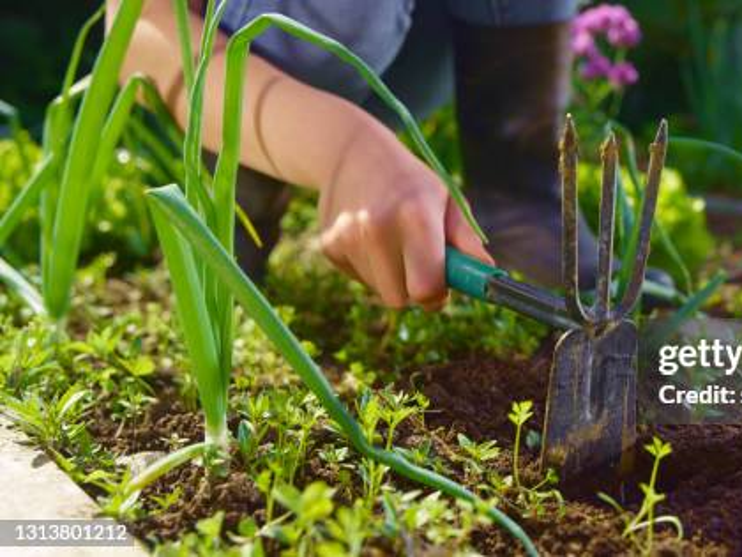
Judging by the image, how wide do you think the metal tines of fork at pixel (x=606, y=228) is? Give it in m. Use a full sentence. To fit around the metal tines of fork at pixel (x=606, y=228), the fingers should spread 0.06 m.
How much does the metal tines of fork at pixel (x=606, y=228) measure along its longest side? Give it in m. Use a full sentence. The longest measurement of the metal tines of fork at pixel (x=606, y=228) is around 0.13 m.
